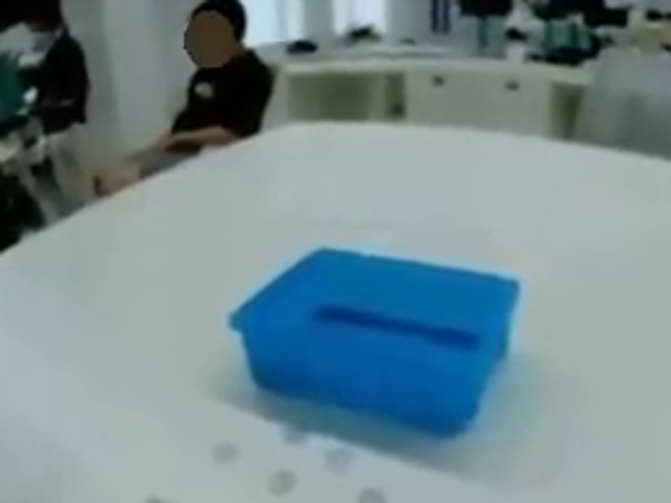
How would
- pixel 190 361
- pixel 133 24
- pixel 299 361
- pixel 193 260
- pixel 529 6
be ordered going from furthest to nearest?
pixel 529 6, pixel 133 24, pixel 193 260, pixel 190 361, pixel 299 361

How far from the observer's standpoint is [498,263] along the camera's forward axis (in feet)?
1.733

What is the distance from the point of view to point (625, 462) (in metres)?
0.273

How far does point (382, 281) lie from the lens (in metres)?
0.432

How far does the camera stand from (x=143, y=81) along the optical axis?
3.741m

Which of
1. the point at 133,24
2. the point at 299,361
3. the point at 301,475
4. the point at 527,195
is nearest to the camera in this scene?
the point at 301,475

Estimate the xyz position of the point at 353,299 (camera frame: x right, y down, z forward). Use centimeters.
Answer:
(1.5, 3.9, 44.9)

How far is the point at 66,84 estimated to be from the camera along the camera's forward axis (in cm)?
227.2

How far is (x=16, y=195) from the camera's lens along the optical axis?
7.105 feet

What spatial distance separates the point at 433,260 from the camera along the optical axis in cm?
54.4

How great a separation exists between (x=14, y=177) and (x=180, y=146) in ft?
2.380

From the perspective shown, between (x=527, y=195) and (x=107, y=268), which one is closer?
(x=107, y=268)

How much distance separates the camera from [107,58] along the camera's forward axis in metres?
3.816

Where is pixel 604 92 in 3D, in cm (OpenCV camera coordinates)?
(75.8, -50.8, 143.6)

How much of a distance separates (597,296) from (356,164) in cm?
53.4

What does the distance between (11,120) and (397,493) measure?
1.844 m

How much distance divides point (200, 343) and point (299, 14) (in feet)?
18.055

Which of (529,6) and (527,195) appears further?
(529,6)

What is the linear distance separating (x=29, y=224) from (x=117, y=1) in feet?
7.122

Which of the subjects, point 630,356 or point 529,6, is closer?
point 630,356

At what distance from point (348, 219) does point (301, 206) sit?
0.091 meters

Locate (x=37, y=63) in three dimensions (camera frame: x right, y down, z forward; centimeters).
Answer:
(-135.6, -91.1, 212.8)

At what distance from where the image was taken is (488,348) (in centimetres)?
30.4
